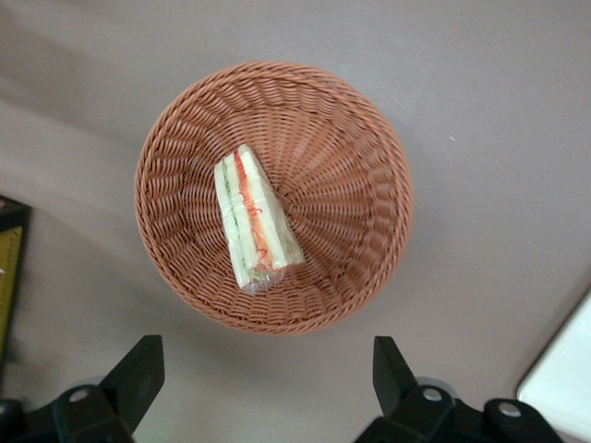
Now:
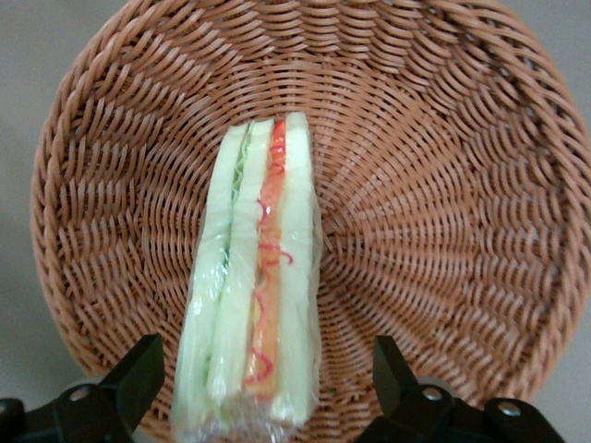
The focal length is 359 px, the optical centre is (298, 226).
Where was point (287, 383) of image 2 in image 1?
[275, 255]
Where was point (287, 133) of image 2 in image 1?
[241, 157]
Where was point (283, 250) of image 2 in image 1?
[256, 208]
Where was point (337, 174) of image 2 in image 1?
[276, 164]
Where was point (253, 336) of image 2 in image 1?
[256, 244]
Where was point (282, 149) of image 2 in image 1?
[241, 165]
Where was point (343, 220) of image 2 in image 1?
[290, 185]
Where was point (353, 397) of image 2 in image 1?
[338, 274]
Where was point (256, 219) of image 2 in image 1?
[241, 200]
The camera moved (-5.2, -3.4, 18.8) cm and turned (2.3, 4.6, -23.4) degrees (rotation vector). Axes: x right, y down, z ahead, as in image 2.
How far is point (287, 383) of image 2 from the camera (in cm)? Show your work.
Same point in image 1: (275, 255)
Lens distortion: small
With the camera's turn undone = (275, 255) rotated by (-2.3, -4.6, 23.4) degrees = (234, 252)
Parallax in y = 252 - 383 = -131 px
Pixels from centre = 252 - 226 = 26 px
Depth = (focal length × move down - pixels from centre × move ahead) / parallax = (359 × (-3.4) - 26 × 18.8) / (-131) = (-1220.6 - 488.8) / (-131) = -1709.4 / (-131) = 13.0 cm
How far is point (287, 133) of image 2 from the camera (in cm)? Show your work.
Same point in image 1: (241, 157)
Lens distortion: small
With the camera's turn undone = (241, 157) rotated by (-2.3, -4.6, 23.4) degrees = (242, 148)
Parallax in x = 242 - 287 = -45 px
Pixels from centre = 242 - 298 = -56 px
Depth = (focal length × move right - pixels from centre × move ahead) / parallax = (359 × (-5.2) - (-56) × 18.8) / (-45) = (-1866.8 - (-1052.8)) / (-45) = -814 / (-45) = 18.1 cm
